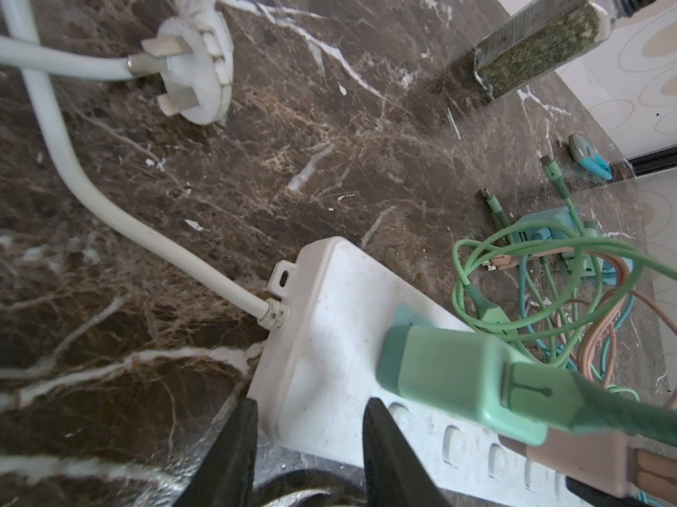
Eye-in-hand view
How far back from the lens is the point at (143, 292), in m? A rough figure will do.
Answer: around 0.10m
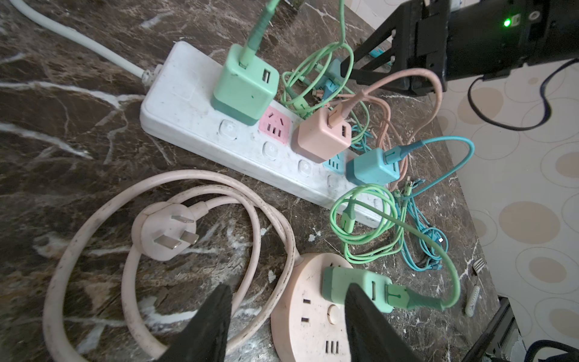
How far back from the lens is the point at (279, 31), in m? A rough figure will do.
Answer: around 0.30m
